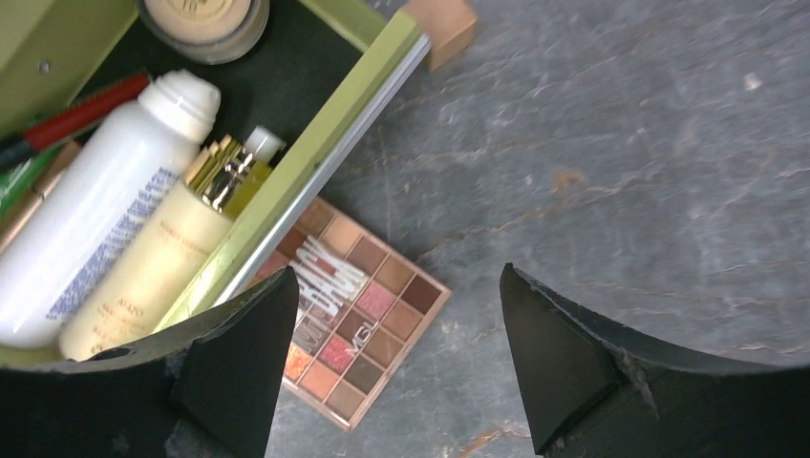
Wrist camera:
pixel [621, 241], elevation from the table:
0 cm.
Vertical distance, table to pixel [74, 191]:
6 cm.
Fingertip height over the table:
10 cm.
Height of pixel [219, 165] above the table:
5 cm.
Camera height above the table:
25 cm.
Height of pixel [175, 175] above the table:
5 cm.
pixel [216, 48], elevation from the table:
4 cm.
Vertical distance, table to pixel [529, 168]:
0 cm.
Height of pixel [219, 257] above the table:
7 cm.
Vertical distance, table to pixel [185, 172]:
4 cm.
